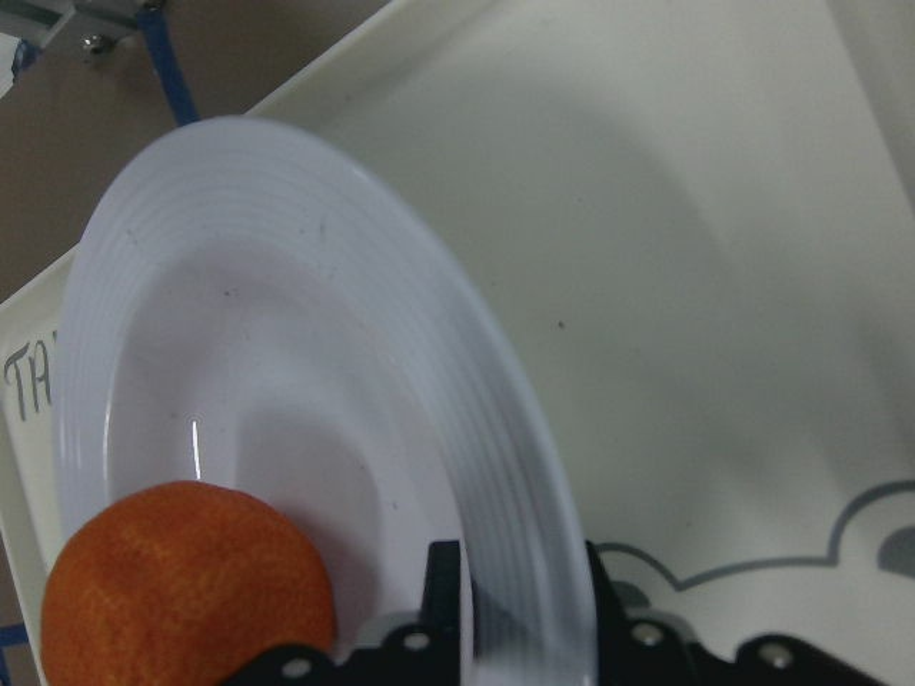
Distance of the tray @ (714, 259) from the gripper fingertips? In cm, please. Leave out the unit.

9.1

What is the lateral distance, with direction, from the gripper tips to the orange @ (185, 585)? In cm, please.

left: 8.0

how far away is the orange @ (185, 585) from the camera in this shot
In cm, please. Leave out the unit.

16.4

